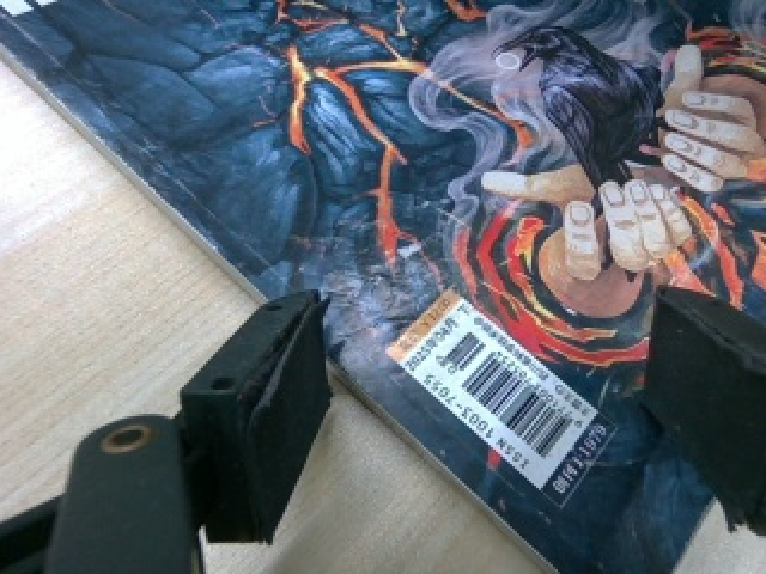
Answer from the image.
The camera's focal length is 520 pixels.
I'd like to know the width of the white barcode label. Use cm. 1.7 cm.
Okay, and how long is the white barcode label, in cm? 4.0 cm.
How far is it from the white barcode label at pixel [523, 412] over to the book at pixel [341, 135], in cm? 8.1 cm.
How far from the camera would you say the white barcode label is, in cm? 9.3 cm.
